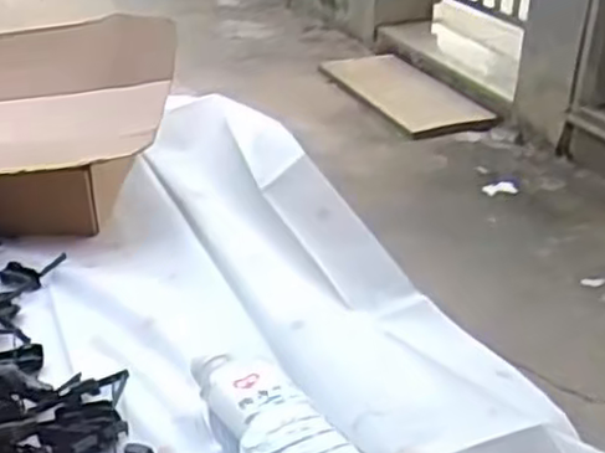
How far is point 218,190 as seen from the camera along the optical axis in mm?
963

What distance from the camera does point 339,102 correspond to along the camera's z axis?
109.55 inches

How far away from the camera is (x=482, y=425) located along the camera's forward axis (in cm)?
59.1

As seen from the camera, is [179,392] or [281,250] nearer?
[179,392]

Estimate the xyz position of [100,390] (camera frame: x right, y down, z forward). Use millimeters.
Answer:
(-153, 124, 628)

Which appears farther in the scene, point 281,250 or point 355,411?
point 281,250

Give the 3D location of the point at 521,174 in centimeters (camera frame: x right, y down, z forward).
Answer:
(56.2, -13.5, 230.4)

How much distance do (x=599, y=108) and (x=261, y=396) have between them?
1.94 m

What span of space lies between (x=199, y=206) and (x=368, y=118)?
5.821 ft

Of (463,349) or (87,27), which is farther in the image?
(87,27)

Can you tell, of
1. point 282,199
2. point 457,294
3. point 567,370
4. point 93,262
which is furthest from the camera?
point 457,294

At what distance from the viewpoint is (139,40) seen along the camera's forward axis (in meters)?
0.97

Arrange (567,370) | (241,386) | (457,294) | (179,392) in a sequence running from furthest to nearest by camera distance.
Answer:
1. (457,294)
2. (567,370)
3. (179,392)
4. (241,386)

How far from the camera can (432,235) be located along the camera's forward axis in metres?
2.09

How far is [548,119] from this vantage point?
2.44 m

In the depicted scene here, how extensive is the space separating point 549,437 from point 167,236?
0.45m

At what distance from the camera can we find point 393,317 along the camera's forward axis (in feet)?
2.57

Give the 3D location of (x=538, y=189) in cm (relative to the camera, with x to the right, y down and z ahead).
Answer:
(59.7, -9.5, 227.3)

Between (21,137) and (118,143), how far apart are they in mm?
118

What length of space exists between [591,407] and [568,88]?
3.746 ft

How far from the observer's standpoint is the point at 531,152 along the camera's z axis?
2514 millimetres

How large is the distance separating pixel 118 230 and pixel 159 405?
30.2cm

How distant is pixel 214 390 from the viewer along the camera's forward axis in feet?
1.92
